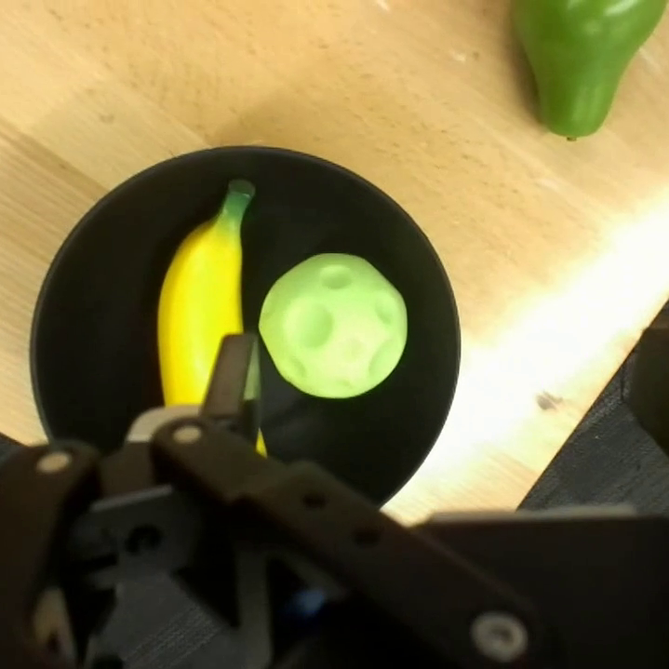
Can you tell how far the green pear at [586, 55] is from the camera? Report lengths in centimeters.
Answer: 29.9 centimeters.
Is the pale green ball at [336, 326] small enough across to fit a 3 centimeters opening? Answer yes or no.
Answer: no
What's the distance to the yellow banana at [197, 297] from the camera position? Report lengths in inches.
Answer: I'd estimate 11.6 inches.
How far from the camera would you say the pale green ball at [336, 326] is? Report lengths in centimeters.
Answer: 28.1 centimeters, roughly.
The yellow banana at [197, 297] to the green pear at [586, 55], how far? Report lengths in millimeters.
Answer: About 200 millimeters, straight-line.
